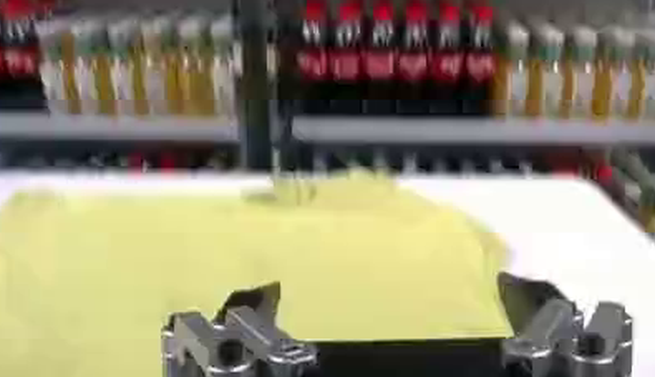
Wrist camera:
The spot at pixel (173, 278) sits 40.6 cm from the camera.
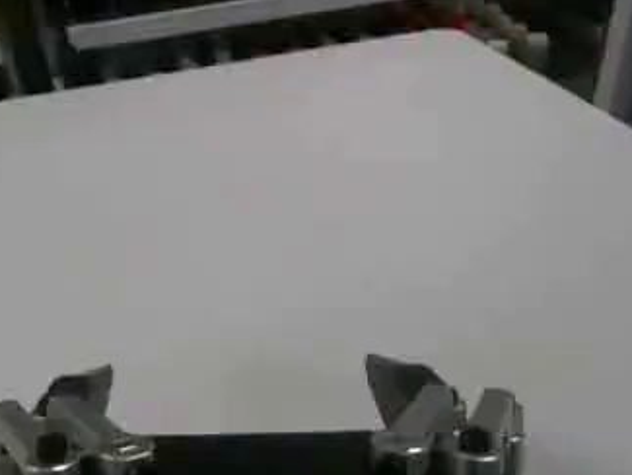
The spot at pixel (354, 63) sits 61.7 cm from the camera.
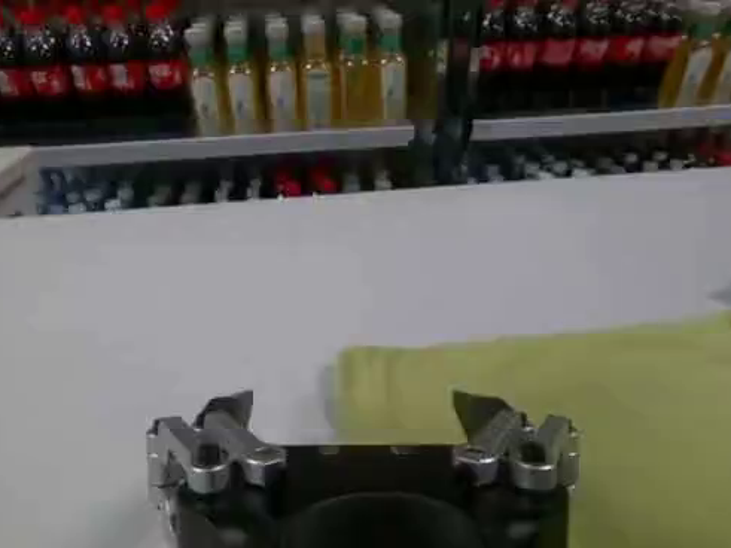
The spot at pixel (387, 173) sits 117.1 cm from the camera.
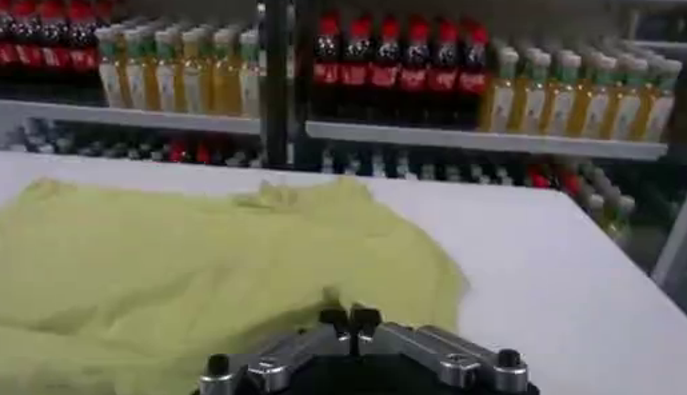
The spot at pixel (532, 302) sits 40.6 cm from the camera.
